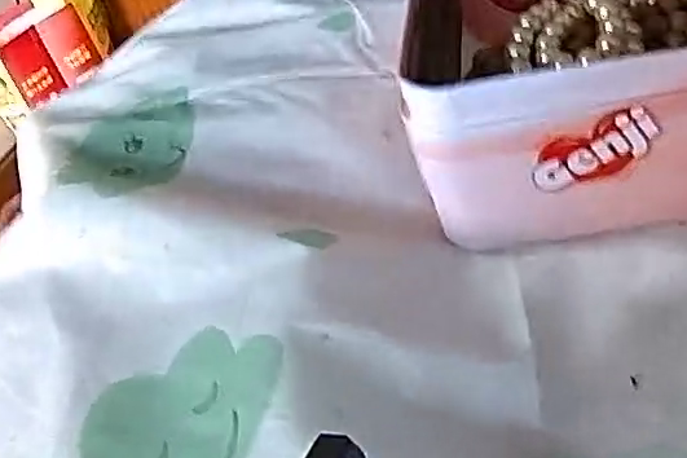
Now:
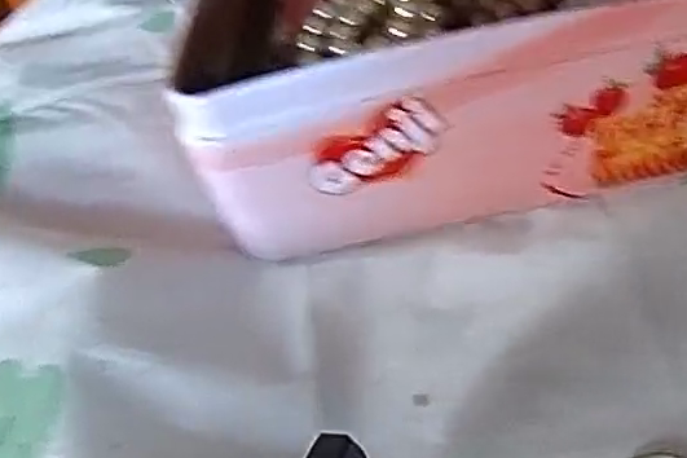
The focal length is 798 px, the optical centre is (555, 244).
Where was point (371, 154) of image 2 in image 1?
[592, 155]
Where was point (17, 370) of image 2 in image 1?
[224, 339]
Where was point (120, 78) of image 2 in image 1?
[302, 72]
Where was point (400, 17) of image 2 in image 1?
[607, 31]
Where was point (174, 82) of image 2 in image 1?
[402, 74]
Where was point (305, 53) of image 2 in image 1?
[515, 60]
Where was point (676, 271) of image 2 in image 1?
out of view
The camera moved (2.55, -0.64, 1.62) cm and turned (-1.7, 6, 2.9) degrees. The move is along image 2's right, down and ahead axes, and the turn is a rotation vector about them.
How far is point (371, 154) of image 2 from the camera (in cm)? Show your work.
Same point in image 1: (592, 155)
Lens distortion: small
Corrected for the turn = (592, 155) rotated by (1.7, -6, -2.9) degrees = (503, 131)
Parallax in x = 503 - 371 = 132 px
Pixels from centre = 503 - 555 = -52 px
Depth = (focal length · move right - pixels from centre · move ahead) / parallax = (798 · 2.55 - (-52) · 1.62) / 132 = (2034.9 - (-84.24)) / 132 = 2119.14 / 132 = 16.1 cm
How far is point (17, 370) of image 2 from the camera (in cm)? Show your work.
Same point in image 1: (224, 339)
Lens distortion: too large to triangulate
Estimated depth ≈ 14.1 cm
